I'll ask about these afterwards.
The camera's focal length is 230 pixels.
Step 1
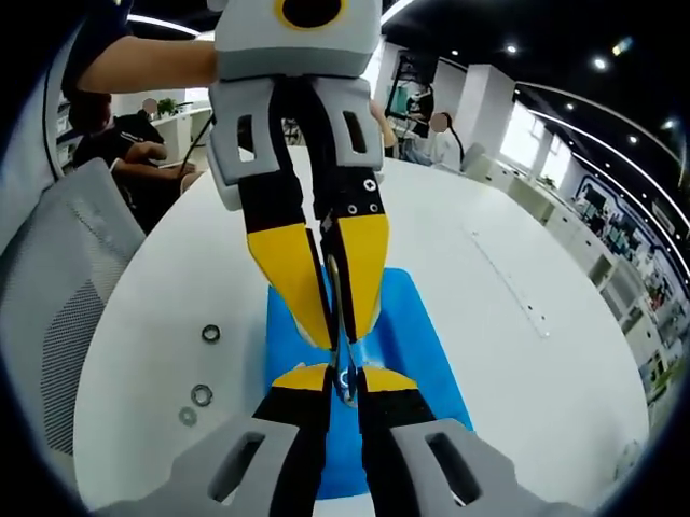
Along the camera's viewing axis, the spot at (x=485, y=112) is 275.5 cm out.
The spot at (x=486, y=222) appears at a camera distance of 50.5 cm.
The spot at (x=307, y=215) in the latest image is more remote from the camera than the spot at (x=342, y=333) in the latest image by 26.3 cm.
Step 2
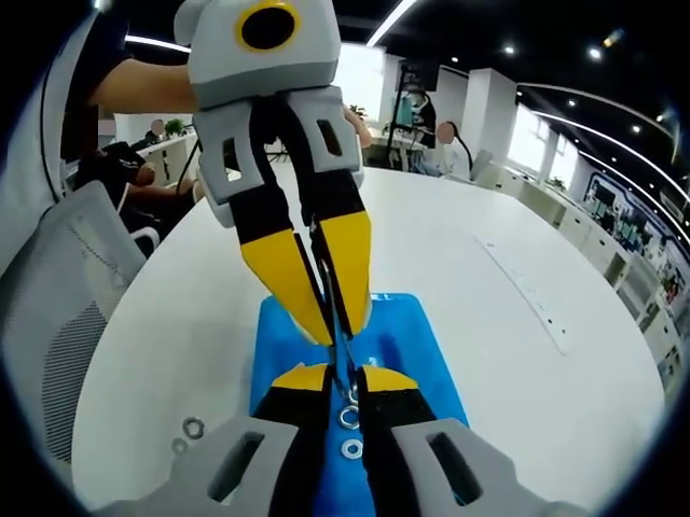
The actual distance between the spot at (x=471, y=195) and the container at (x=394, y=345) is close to 70.5 cm.
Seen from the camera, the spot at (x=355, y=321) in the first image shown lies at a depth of 8.4 cm.
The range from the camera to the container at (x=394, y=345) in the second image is 19.3 cm.
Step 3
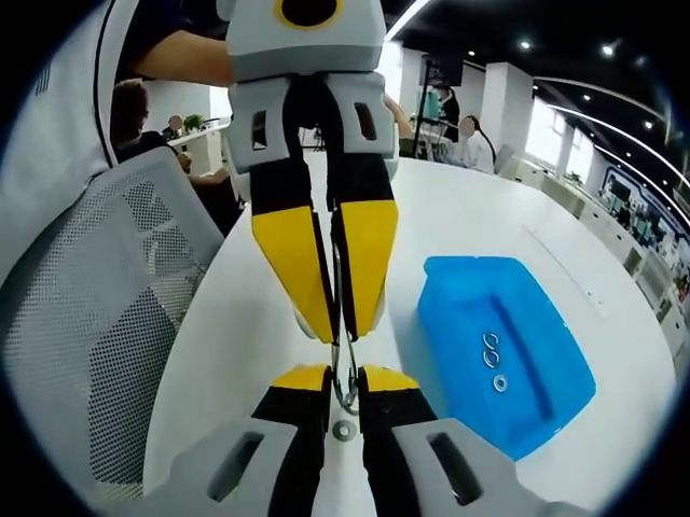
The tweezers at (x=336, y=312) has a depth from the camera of 7.8 cm.
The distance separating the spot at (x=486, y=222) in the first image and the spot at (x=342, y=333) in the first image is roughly 56.8 cm.
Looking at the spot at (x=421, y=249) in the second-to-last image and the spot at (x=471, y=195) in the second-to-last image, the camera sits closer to the spot at (x=421, y=249) in the second-to-last image.
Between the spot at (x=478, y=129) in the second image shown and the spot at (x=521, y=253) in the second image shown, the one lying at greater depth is the spot at (x=478, y=129) in the second image shown.
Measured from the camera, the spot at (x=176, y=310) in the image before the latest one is 19.2 cm away.
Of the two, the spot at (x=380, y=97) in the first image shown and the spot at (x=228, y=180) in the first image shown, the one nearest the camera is the spot at (x=228, y=180) in the first image shown.
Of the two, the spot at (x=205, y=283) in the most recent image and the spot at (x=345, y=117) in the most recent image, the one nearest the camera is the spot at (x=345, y=117) in the most recent image.
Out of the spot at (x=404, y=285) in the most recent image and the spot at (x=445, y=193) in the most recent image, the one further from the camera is the spot at (x=445, y=193) in the most recent image.
